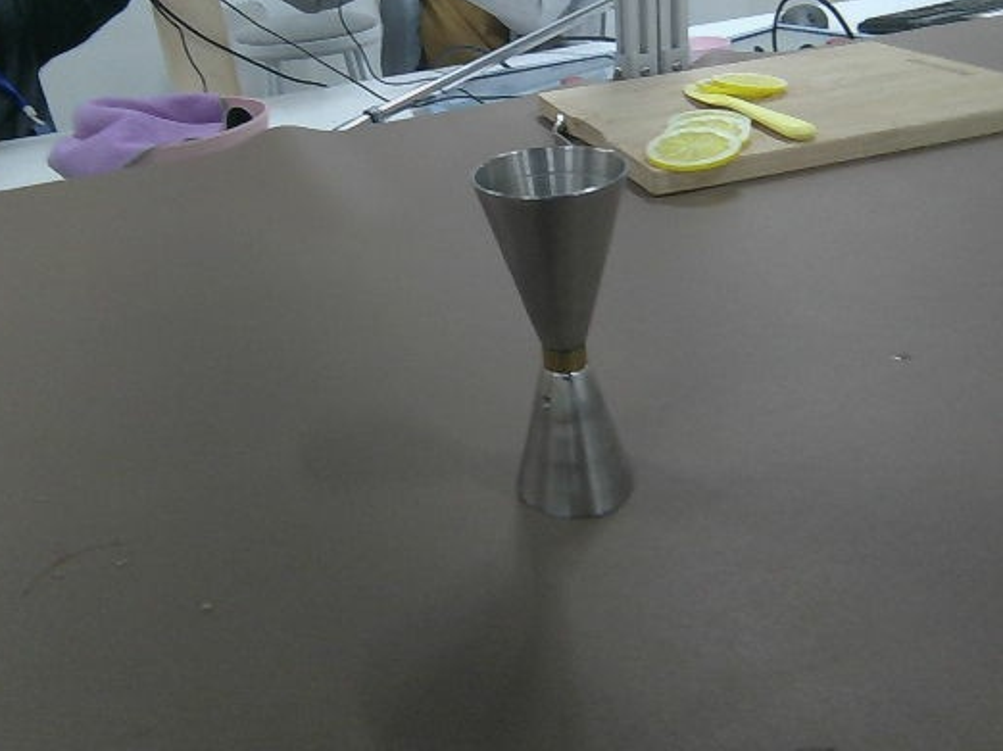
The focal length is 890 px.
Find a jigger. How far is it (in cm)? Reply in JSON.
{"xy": [548, 202], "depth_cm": 24.8}
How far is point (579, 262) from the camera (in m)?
0.262
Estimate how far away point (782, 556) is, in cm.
27.5
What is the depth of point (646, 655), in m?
0.246
